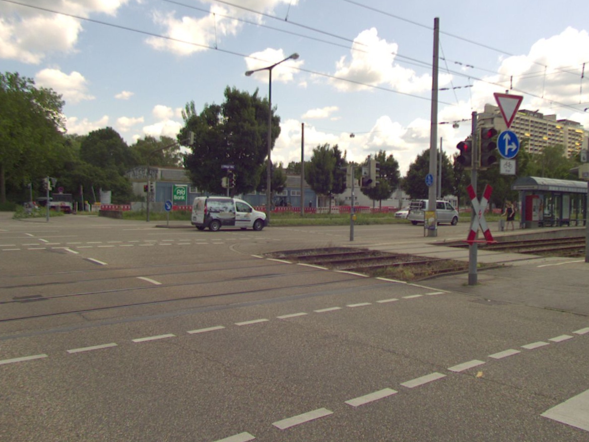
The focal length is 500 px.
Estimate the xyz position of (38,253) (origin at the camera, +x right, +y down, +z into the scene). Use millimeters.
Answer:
(-7163, 866, 14236)

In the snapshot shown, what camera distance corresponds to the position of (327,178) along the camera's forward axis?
54.3 metres

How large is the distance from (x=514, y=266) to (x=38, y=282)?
34.8ft

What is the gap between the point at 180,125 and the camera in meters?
46.9

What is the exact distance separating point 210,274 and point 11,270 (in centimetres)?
432

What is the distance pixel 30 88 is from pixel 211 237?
5382cm

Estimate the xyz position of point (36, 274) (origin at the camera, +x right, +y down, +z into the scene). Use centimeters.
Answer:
(-532, 106, 1050)

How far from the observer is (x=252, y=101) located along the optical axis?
48114 mm

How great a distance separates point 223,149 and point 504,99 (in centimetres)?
3632

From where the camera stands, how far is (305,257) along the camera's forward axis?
1583cm

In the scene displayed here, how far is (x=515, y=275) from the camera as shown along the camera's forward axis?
1101 centimetres

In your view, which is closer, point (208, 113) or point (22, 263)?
point (22, 263)

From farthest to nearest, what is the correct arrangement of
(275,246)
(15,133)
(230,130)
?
(15,133), (230,130), (275,246)

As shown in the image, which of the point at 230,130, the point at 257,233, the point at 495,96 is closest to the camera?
the point at 495,96

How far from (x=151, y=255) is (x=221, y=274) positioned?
4.02m

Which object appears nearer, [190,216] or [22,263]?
[22,263]

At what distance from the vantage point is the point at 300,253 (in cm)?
1632

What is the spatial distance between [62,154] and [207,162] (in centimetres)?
2983

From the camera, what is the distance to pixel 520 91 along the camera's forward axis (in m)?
10.6

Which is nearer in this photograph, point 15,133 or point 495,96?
point 495,96

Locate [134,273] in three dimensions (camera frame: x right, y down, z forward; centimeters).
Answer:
(-336, 107, 1068)

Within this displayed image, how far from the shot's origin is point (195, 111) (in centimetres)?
4678

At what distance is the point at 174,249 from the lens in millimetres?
15996
